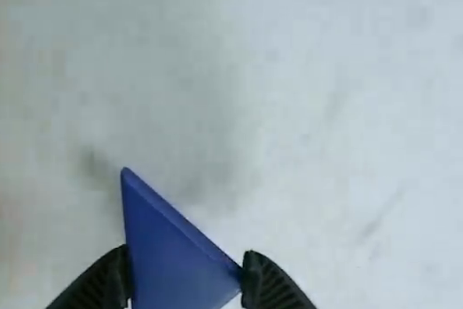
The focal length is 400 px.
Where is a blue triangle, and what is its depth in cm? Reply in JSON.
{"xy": [184, 278], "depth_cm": 12.3}
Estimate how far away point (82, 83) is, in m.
0.120
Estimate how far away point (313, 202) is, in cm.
13.6
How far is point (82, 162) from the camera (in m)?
0.134
